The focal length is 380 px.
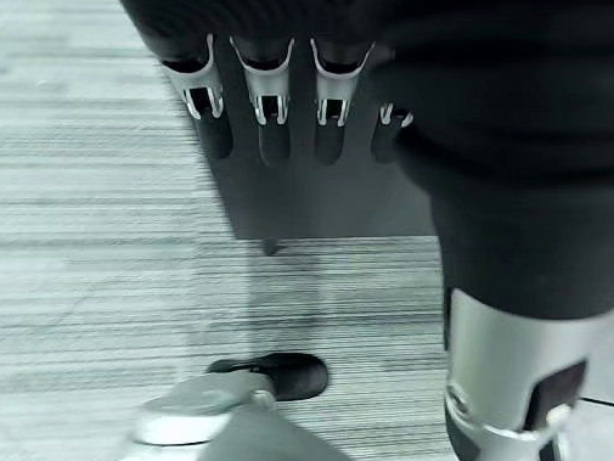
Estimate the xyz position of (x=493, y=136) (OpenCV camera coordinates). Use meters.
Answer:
(0.029, -0.015, 0.059)

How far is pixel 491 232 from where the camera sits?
0.234 ft

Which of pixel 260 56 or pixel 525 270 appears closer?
pixel 525 270

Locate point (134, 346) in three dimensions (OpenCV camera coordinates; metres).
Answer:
(-0.272, 0.183, 0.614)

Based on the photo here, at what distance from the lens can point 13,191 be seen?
0.671m

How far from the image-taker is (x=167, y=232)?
0.662 m

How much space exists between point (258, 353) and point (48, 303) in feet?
1.128

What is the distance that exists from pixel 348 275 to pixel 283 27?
58.0 cm

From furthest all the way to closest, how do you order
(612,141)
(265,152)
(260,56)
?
1. (265,152)
2. (260,56)
3. (612,141)

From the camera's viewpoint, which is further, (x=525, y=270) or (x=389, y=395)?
(x=389, y=395)

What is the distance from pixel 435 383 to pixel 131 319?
0.500m

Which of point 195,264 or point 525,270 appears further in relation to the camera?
point 195,264

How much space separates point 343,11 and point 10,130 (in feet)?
2.739

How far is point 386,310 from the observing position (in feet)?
2.047

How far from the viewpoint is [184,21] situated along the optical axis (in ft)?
0.245

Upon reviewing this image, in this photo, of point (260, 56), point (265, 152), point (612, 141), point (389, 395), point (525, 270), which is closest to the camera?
point (612, 141)

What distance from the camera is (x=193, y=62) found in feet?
0.400

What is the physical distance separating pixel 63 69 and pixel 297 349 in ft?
2.174

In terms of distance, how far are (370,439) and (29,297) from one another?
0.583m

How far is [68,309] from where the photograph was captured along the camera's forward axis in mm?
627

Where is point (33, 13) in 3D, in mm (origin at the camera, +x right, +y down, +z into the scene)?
(-522, -414, 763)

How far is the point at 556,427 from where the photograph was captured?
0.095 meters

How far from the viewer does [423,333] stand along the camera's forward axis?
0.618 meters
